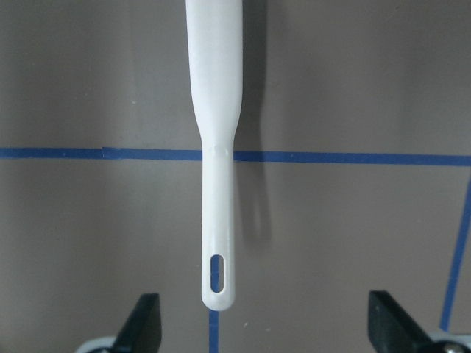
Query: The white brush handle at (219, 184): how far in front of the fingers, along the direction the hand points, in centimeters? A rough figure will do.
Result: Ignoring sideways offset, the white brush handle at (219, 184) is ahead of the fingertips along the gripper's pointing direction by 10 centimeters.
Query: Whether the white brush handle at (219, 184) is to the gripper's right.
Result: no
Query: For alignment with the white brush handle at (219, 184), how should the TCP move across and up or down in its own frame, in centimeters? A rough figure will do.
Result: Aligning the claw with the white brush handle at (219, 184) in gripper coordinates takes 3 centimeters to the left and 4 centimeters up.
